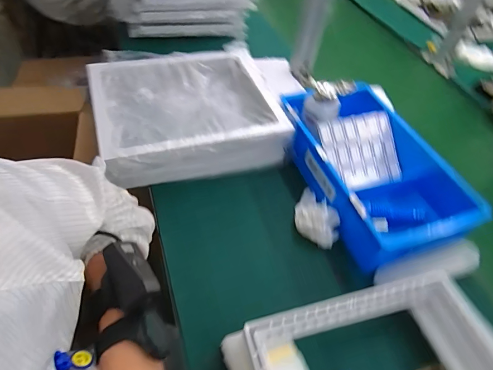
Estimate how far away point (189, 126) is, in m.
0.65
